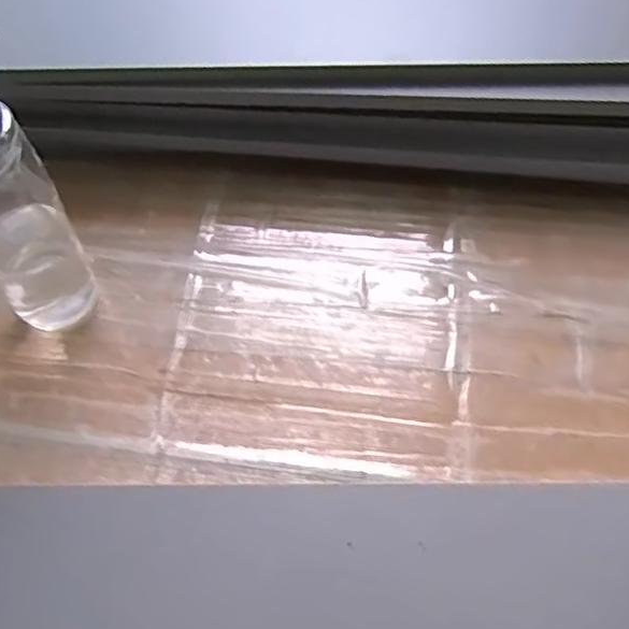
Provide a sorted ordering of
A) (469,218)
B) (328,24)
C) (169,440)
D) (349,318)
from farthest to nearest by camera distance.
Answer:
(328,24), (469,218), (349,318), (169,440)

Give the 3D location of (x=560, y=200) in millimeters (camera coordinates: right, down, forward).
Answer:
(176, -82, 500)

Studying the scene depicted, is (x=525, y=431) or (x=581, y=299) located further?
(x=581, y=299)

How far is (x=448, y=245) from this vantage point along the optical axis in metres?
0.473

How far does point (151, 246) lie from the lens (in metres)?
0.473

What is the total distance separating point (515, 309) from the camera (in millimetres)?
446

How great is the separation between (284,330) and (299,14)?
0.457 metres

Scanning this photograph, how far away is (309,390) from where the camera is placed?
0.413 m

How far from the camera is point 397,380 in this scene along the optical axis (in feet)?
1.375

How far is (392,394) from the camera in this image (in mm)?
414

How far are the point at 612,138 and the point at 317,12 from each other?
382mm

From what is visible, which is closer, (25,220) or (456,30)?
(25,220)

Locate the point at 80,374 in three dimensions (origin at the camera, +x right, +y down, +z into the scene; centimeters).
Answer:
(-15.2, 3.9, 41.6)

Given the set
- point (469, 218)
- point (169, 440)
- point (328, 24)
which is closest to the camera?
point (169, 440)

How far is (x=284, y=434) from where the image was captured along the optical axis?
39.9cm

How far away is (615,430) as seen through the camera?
1.331 ft

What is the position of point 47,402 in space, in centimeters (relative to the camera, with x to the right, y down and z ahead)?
(-16.8, 5.6, 40.2)

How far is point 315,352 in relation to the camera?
16.83 inches

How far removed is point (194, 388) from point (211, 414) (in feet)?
0.068

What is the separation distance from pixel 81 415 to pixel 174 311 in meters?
0.092

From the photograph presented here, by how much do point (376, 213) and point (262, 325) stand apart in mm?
128

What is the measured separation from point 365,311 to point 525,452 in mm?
129

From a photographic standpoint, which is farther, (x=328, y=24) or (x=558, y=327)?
(x=328, y=24)
